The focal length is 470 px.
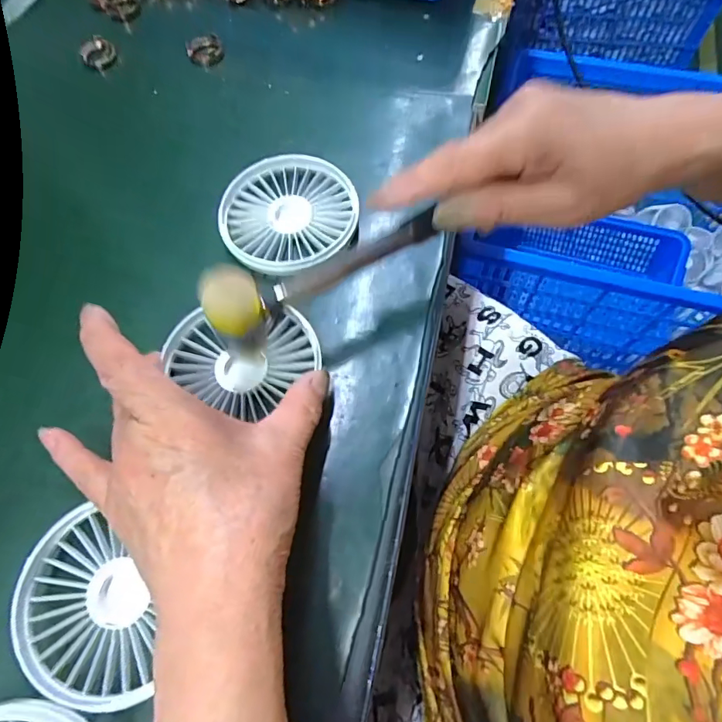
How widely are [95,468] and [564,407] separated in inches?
10.59

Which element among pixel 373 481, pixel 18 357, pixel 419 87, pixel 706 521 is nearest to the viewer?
pixel 706 521

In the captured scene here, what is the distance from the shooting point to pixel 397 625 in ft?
1.291

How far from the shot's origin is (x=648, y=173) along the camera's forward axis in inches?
8.50

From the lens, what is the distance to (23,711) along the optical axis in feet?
0.627

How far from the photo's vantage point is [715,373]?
0.193m

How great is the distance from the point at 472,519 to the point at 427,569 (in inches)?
3.19

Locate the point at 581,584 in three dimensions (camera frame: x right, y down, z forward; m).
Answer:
(0.086, 0.087, 0.182)

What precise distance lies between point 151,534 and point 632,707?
0.580 feet

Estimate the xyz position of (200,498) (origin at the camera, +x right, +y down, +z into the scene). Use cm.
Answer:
(-6.1, 5.3, 17.8)

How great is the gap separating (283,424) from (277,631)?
0.083 m

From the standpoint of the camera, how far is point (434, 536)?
351 mm

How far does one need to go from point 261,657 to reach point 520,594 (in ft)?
0.420

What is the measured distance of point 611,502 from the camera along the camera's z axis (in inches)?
7.70

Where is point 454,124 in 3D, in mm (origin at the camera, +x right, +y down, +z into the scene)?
(68, -171, 337)

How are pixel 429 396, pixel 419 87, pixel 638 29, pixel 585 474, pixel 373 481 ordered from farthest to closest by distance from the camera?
pixel 638 29 → pixel 429 396 → pixel 419 87 → pixel 373 481 → pixel 585 474

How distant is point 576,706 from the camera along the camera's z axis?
0.521 ft

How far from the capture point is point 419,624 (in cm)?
33.8

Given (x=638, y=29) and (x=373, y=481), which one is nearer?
(x=373, y=481)

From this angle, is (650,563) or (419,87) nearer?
(650,563)

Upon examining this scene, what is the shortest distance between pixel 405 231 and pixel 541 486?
15.7 cm

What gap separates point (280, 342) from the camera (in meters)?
0.268

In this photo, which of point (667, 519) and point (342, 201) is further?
point (342, 201)
